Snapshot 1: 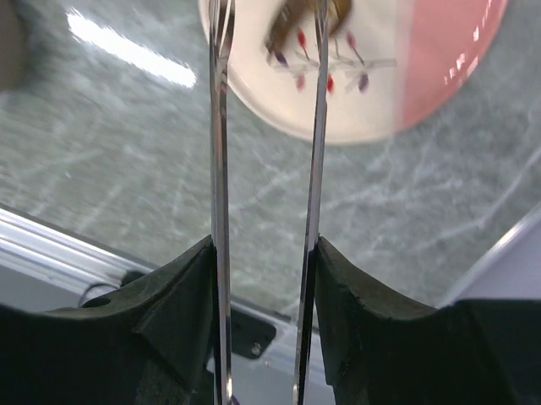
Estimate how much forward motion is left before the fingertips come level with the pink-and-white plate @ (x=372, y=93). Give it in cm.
15.2 centimetres.

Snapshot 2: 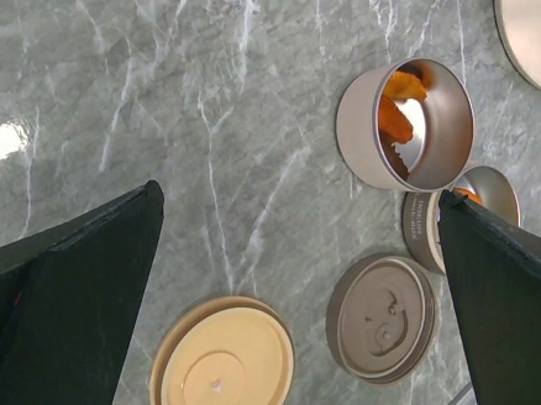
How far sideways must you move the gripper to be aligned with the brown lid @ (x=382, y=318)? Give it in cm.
6.4 centimetres right.

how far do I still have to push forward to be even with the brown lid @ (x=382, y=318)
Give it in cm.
7.9 centimetres.

